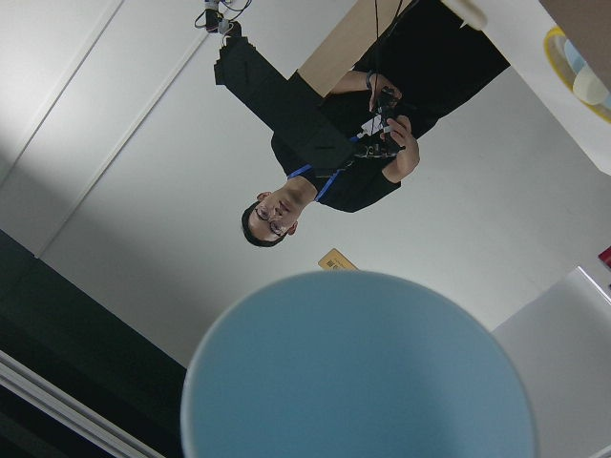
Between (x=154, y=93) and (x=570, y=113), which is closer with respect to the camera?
(x=570, y=113)

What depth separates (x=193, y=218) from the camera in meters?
2.745

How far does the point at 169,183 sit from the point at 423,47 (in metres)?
1.736

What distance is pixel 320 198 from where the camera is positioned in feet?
5.890

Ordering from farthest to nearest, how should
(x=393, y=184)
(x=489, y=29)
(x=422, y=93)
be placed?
(x=393, y=184) → (x=422, y=93) → (x=489, y=29)

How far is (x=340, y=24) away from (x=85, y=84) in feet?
6.228

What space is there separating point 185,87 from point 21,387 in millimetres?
2018

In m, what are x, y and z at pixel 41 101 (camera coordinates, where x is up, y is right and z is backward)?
(0.723, -1.476, -2.469)

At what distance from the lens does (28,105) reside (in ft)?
8.125

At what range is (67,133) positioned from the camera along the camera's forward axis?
254.5 cm

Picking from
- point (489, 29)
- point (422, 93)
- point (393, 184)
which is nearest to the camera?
point (489, 29)

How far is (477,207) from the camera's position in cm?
264.7

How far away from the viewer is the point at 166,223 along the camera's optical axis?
2765 mm

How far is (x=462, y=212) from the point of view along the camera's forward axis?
266.4cm

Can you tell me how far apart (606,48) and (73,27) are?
2556mm

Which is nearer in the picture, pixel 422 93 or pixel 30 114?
pixel 422 93

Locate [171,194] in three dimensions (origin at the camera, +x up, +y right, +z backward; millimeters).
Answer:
(223, -814, -2688)

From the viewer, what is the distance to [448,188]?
260.9 centimetres

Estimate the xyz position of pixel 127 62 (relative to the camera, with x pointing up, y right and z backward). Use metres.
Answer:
(0.908, -0.960, -2.385)

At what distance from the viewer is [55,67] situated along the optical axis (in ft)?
7.853

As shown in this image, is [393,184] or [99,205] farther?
[99,205]

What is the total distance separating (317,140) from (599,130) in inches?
26.39

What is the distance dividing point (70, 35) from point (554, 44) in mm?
2419
